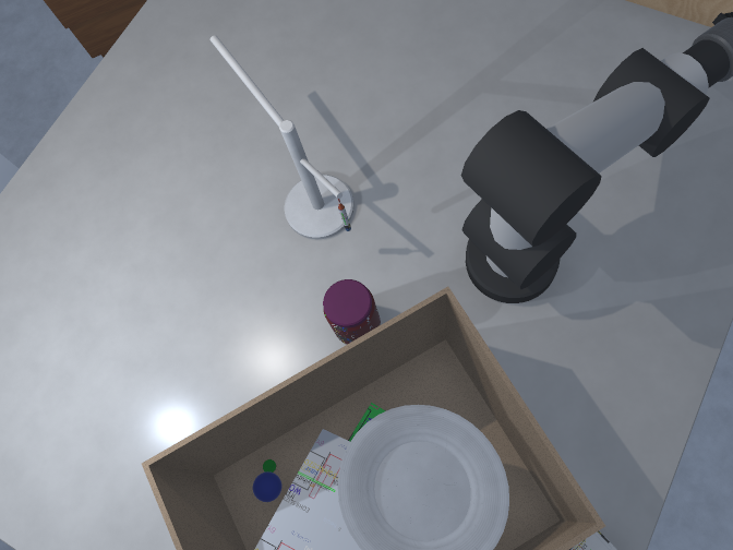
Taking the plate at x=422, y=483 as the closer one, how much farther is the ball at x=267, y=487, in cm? about 13.1 centimetres
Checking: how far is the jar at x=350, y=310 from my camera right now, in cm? about 86.7 centimetres
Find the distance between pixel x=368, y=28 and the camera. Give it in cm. about 116.6 centimetres
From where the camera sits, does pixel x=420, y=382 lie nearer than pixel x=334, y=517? no
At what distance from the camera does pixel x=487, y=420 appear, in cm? about 90.4 centimetres
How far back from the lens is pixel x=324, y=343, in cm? about 97.3 centimetres
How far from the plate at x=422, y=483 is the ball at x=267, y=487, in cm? about 24.1 centimetres
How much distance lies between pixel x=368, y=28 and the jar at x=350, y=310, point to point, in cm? about 57.8 centimetres
